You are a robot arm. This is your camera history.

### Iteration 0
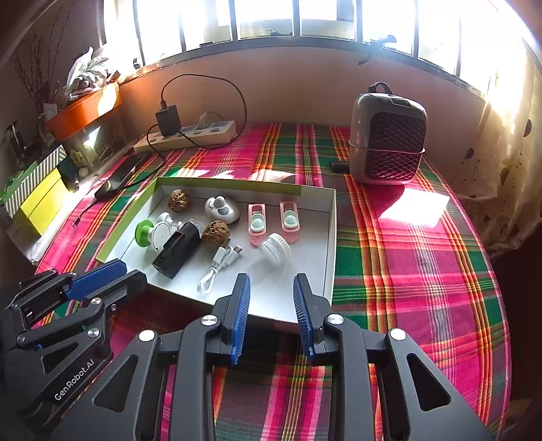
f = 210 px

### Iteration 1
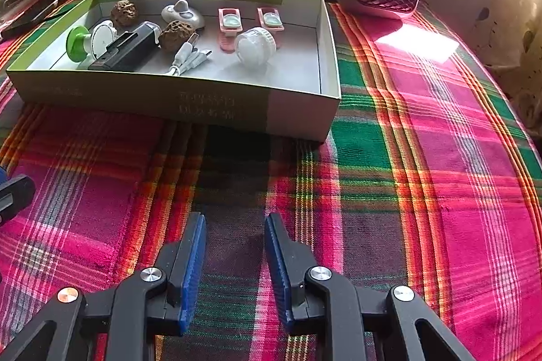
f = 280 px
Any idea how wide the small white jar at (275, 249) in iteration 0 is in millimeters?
28 mm
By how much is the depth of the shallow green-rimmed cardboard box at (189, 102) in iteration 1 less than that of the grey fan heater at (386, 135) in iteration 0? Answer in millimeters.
60 mm
